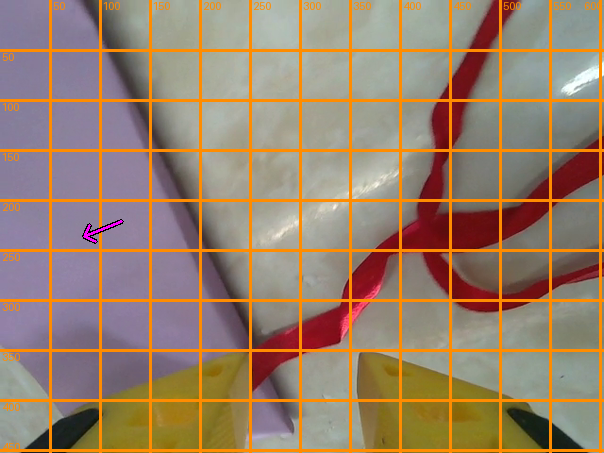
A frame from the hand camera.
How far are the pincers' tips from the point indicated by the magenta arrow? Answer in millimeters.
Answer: The gap from the gripper tips to the point indicated by the magenta arrow is around 206 mm.
